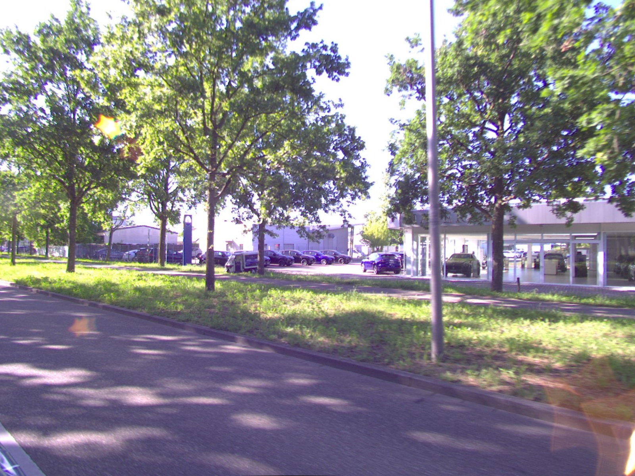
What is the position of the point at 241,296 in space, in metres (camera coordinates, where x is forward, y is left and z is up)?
(10.37, 2.03, -1.49)

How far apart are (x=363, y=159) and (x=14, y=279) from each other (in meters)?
16.2

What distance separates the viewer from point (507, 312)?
8.69 m

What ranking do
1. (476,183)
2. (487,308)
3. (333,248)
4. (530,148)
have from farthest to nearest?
1. (333,248)
2. (476,183)
3. (530,148)
4. (487,308)

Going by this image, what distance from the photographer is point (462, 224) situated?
25.5 meters

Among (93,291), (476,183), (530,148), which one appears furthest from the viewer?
(476,183)

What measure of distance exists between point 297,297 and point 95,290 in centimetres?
679

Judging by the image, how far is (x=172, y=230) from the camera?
3213cm

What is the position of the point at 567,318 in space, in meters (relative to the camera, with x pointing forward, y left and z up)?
(7.99, -4.83, -1.52)

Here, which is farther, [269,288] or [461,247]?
[461,247]

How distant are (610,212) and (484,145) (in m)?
12.4

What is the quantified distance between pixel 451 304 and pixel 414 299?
3.59 feet

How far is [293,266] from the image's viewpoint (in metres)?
45.3

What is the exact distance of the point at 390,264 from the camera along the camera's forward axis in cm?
3071

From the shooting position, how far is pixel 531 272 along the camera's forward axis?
79.8ft

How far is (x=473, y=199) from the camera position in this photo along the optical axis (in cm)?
1495

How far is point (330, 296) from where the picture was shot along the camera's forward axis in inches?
443

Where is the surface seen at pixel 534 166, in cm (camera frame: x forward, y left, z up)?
(1081, -569, 183)

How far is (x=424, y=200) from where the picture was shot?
14.0m

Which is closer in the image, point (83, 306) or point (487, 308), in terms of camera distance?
point (487, 308)

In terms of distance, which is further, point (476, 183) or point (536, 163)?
point (476, 183)

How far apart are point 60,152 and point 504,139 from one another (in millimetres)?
18845

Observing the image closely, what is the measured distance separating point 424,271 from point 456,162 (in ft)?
54.3
